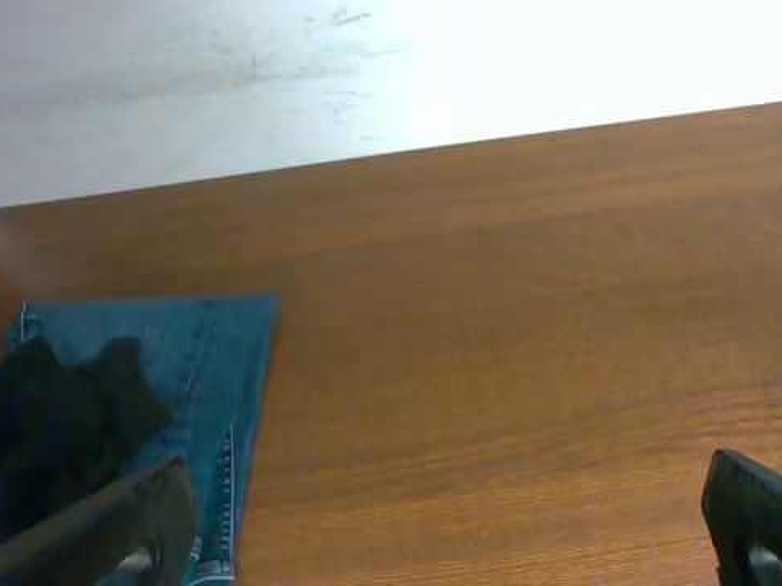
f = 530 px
Query: Is the dark fabric located at (36, 437) at a distance of less than 1 m from the tips of the gripper fingers?
Result: yes
Query: Is the jeans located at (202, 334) at a distance of less than 0.76 m from the tips of the gripper fingers?
Result: yes
